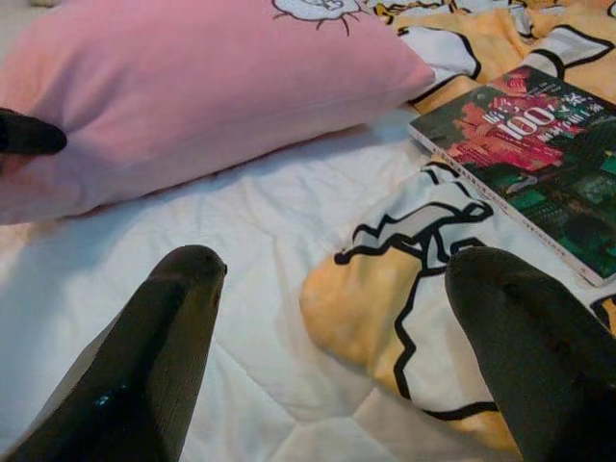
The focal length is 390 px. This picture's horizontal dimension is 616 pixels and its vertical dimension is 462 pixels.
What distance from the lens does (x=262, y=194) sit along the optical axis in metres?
0.350

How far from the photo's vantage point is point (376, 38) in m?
0.336

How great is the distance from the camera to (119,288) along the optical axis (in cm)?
30.0

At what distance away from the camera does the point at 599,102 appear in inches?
13.11

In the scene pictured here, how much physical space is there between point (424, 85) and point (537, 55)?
131 mm

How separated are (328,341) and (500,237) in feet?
0.452

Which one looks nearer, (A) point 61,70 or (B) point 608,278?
(B) point 608,278

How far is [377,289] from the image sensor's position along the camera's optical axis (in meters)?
0.242

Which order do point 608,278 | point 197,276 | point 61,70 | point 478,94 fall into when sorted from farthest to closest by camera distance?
point 478,94 → point 61,70 → point 608,278 → point 197,276

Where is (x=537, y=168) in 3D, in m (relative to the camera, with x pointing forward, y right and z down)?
(0.304, 0.180, -0.048)

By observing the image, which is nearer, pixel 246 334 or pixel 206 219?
pixel 246 334

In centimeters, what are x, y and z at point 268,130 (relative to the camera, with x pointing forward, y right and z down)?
(36.1, -3.7, -9.2)

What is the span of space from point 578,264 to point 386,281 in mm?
125

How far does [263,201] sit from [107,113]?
143 mm

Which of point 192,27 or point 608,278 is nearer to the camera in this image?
point 608,278

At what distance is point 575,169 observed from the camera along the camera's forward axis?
296 mm

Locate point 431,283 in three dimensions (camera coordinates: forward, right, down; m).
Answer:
(0.249, 0.079, 0.035)

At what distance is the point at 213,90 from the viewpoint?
32.0cm

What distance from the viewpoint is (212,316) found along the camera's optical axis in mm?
98

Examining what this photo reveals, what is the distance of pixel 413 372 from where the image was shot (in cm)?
22.9

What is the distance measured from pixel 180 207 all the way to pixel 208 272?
27.1 centimetres

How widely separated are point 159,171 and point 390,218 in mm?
212

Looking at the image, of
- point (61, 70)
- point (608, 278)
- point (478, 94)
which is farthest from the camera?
point (478, 94)
